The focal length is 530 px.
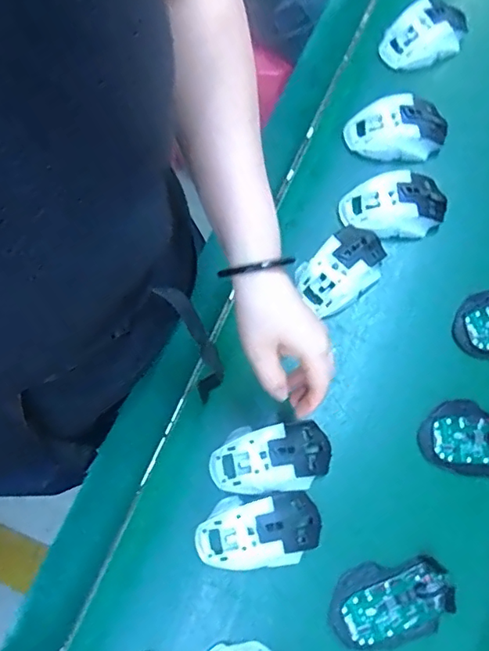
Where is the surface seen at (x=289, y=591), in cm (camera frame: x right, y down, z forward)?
(4.3, 25.1, 48.5)

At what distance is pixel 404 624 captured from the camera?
0.471 metres

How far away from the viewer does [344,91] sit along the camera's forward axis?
2.253 feet

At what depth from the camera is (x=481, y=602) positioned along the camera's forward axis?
0.484 meters

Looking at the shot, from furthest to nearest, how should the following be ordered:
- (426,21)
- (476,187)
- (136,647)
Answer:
(476,187)
(426,21)
(136,647)

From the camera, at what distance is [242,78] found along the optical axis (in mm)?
394

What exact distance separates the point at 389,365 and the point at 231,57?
12.81 inches

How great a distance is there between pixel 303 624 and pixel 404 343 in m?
0.296

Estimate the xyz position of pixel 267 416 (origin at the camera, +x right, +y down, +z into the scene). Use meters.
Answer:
(0.025, 0.097, 0.559)

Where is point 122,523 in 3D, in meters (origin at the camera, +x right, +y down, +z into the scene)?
(-0.119, 0.193, 0.507)

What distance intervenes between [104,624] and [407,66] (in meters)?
0.709

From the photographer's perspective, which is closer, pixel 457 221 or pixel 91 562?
pixel 91 562

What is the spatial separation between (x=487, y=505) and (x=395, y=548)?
0.103 meters

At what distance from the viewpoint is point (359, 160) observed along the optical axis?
2.088ft

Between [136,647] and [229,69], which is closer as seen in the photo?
[229,69]

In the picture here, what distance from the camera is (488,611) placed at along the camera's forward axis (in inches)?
19.12

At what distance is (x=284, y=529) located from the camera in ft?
1.569

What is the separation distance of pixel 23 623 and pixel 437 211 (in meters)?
0.590

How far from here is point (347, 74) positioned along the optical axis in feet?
2.272

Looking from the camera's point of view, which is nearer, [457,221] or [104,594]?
[104,594]

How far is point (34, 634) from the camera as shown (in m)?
0.470

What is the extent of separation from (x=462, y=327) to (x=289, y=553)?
298mm

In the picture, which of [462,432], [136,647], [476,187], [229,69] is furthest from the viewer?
[476,187]
